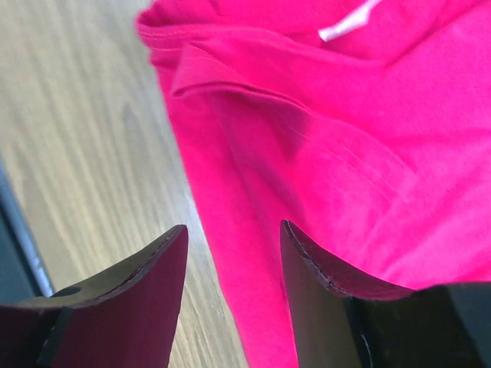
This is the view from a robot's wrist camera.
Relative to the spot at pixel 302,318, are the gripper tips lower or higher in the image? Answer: The gripper tips are higher in the image.
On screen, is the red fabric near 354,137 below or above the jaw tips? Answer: The red fabric near 354,137 appears above the jaw tips in the picture.
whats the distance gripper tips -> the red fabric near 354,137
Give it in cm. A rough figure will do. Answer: Looks like 9 centimeters.
